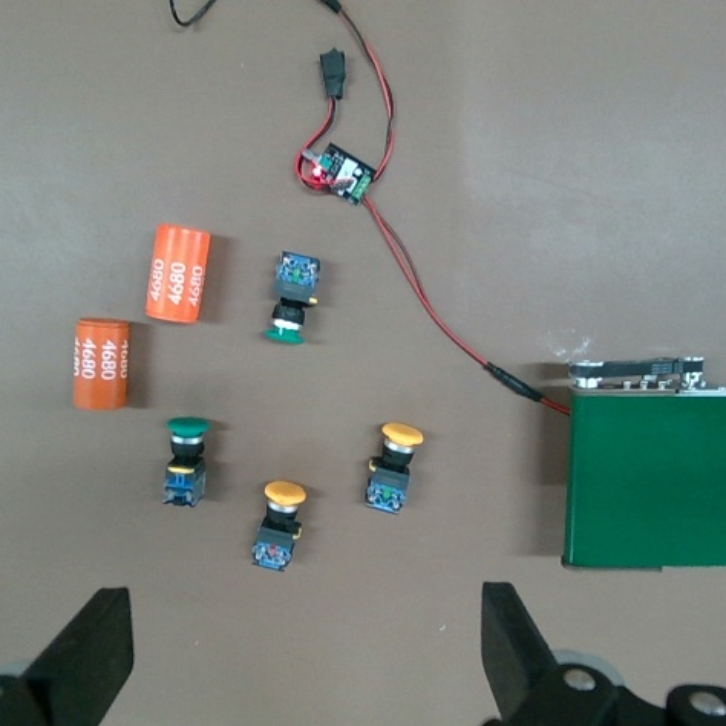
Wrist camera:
### Compute the offset of the orange cylinder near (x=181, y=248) from the fingertips (where they meet when closed) in the camera frame, x right, y down, z forward, in cm.
(-13.1, -16.9, 34.0)

### Measured from the gripper fingertips, where does the yellow-capped button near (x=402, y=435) sit? Use cm and the camera axes x right, y down, z forward, and give x, y, z.
(5.9, -0.7, 37.4)

